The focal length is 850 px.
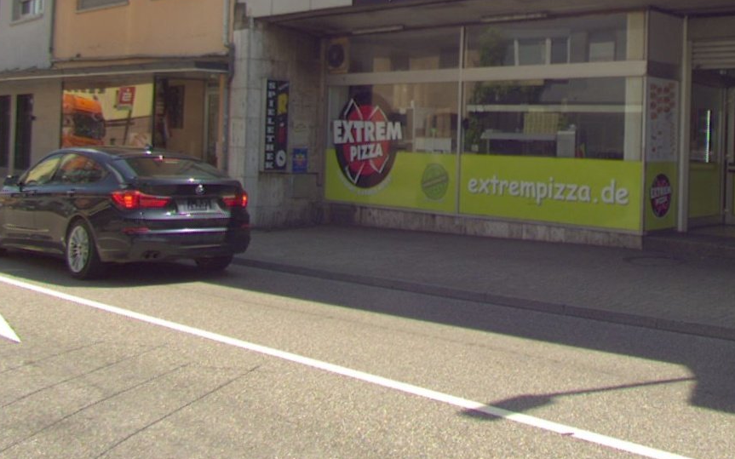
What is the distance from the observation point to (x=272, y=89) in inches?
591

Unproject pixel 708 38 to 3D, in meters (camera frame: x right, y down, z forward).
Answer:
(4.71, -2.53, 11.08)

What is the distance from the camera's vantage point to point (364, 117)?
14894mm

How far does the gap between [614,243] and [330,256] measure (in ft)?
12.7

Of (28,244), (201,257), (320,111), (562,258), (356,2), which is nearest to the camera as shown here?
(201,257)

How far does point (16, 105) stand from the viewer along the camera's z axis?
23336 mm

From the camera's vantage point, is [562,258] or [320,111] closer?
[562,258]

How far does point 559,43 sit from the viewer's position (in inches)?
573

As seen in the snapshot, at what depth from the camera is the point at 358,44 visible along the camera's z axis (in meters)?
16.3

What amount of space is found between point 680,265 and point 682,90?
9.20ft

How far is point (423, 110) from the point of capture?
1428 cm

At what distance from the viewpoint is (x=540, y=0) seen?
11105 millimetres

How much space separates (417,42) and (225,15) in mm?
3448

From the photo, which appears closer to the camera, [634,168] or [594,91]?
[634,168]

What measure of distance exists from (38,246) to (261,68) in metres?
5.17

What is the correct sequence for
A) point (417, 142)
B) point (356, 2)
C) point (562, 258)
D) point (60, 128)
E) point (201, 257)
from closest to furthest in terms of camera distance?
point (201, 257)
point (562, 258)
point (356, 2)
point (417, 142)
point (60, 128)

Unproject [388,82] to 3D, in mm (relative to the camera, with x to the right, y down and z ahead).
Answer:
(374, -2438, 14395)

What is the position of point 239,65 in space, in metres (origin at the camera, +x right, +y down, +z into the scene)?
(-2.20, -2.79, 15.05)

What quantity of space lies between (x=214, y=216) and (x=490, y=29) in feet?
19.1

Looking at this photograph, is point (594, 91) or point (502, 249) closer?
point (502, 249)

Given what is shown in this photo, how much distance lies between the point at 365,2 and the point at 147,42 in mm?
6617

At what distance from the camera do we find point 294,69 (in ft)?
50.5

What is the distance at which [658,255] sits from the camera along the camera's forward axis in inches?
419
